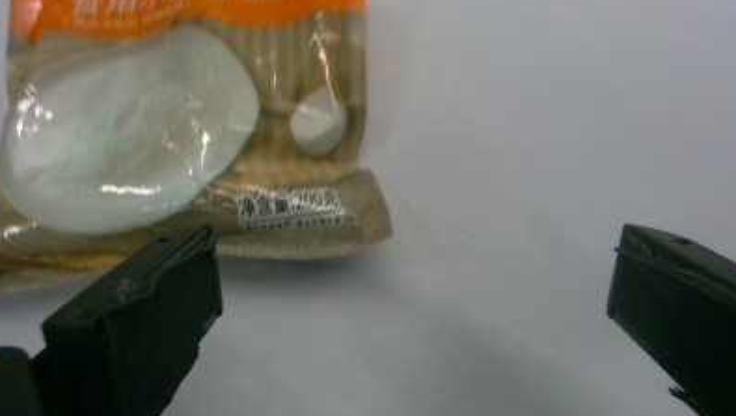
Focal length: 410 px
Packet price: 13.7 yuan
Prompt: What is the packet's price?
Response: 13.7 yuan

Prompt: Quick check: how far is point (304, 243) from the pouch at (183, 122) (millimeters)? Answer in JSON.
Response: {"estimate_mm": 60}

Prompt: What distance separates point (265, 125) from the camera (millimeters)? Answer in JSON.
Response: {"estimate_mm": 144}

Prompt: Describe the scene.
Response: A shiny plastic packet with an orange band, white patches and printed Chinese characters lies at the upper left on a plain pale surface. Two dark gripper fingers reach in from the lower left and right edges. The rest of the surface is empty.

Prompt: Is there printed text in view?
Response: Yes, there is.

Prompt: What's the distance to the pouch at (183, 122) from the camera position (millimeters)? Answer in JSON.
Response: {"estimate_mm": 140}

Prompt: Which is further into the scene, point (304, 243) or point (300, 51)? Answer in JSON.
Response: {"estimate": "point (300, 51)"}

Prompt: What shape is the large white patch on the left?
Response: Roughly oval

